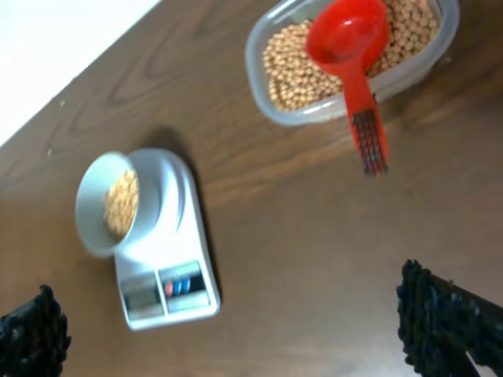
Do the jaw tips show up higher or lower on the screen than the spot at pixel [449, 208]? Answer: lower
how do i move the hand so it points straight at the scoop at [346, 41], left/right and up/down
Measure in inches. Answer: 4.3 to the right, then 2.5 up
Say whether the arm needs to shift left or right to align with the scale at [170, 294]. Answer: left
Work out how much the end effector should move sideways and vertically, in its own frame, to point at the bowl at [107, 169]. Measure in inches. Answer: 5.7 to the left, then 3.5 down
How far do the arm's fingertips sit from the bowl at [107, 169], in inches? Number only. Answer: 14.5
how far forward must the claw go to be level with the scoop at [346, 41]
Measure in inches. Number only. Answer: 9.8
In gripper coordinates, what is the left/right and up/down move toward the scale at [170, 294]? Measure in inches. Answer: 2.4 to the left, then 8.6 down
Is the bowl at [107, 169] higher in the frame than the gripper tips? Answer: yes
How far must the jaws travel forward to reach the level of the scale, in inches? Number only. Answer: 9.8
